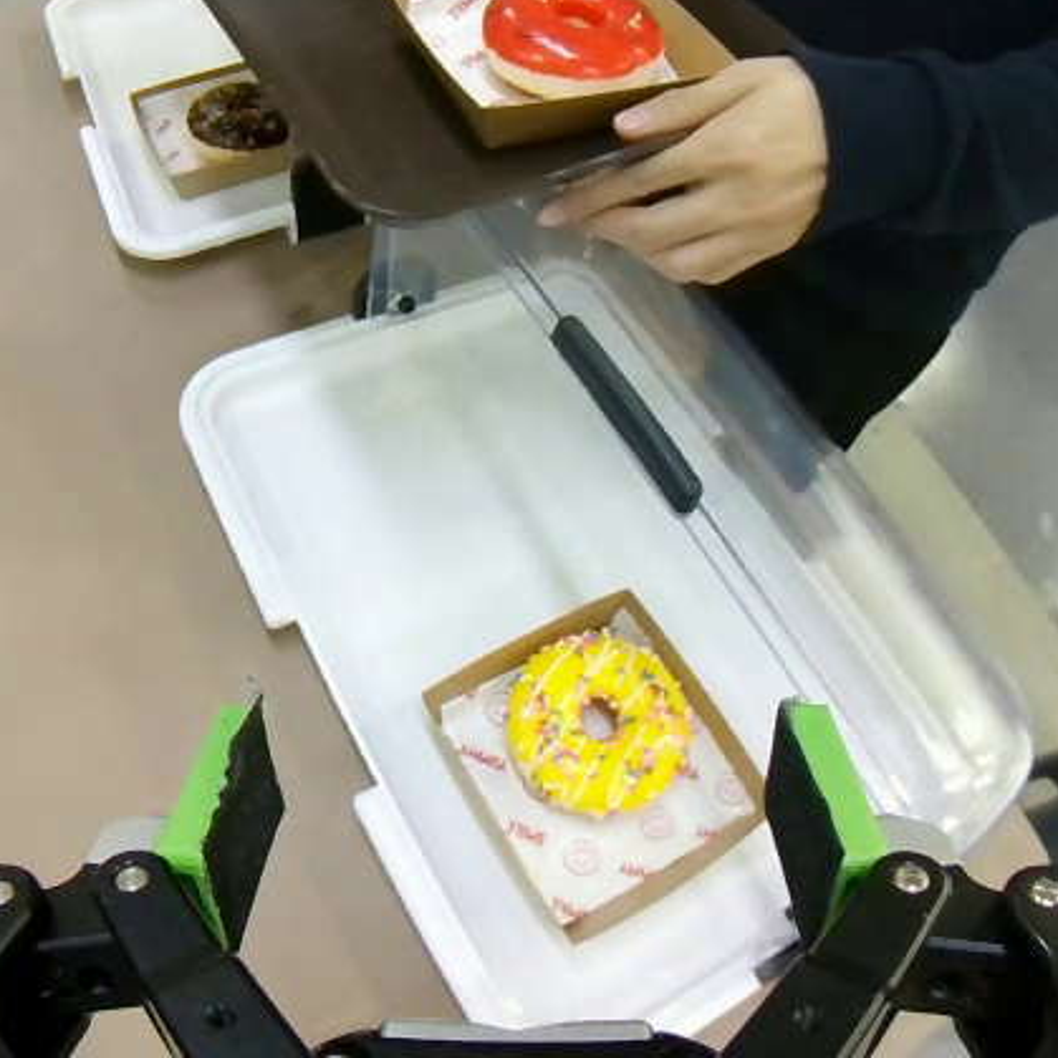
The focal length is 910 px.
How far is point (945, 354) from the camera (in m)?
2.019
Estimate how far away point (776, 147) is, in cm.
35.5
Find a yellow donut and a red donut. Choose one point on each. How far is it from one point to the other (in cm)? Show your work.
Yellow donut: at (584, 773), depth ≈ 42.6 cm
Red donut: at (566, 36), depth ≈ 39.3 cm
Gap in the image plane ≈ 34.9 cm
Depth gap = 42.6 - 39.3 = 3.3 cm
Straight-line distance = √(gap in the image plane² + depth gap²) = √(34.9² + 3.3²) = 35.1 cm
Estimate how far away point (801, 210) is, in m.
0.373
